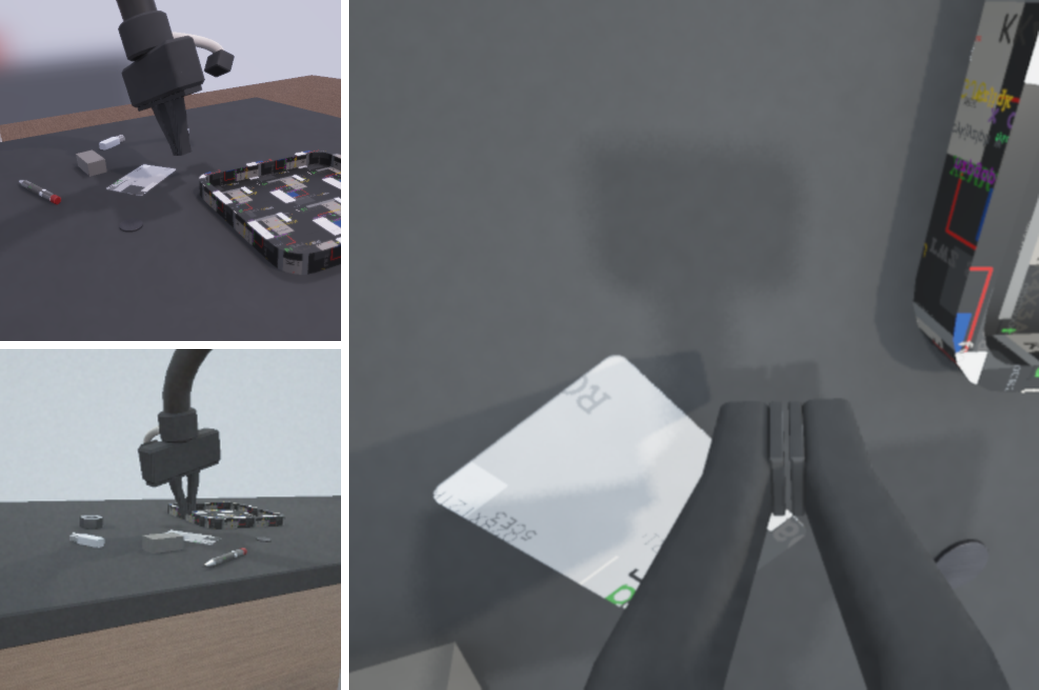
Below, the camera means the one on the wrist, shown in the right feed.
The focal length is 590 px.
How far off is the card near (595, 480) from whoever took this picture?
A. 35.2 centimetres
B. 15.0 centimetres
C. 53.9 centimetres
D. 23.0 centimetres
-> B
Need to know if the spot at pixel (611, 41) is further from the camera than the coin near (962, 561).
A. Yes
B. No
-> B
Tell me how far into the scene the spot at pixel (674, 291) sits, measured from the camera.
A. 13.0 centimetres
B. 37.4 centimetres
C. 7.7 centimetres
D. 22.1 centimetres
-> A
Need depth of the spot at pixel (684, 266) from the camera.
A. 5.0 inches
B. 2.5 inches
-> A
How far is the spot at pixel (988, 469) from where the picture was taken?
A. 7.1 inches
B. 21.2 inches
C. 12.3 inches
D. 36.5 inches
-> A
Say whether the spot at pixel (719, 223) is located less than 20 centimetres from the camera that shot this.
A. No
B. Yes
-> B
